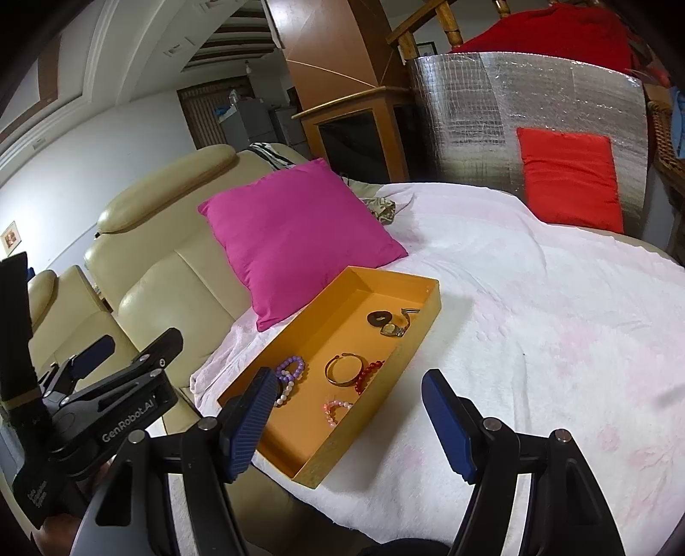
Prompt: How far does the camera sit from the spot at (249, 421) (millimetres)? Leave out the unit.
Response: 83

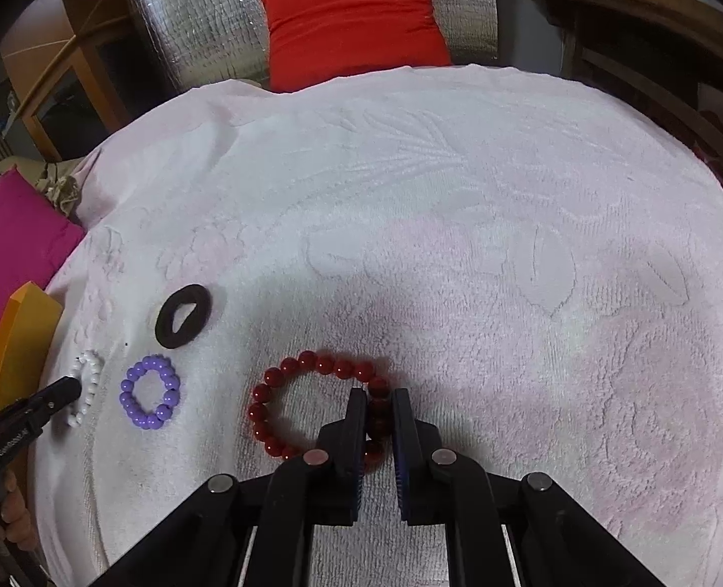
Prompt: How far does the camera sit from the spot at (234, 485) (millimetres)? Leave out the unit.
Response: 65

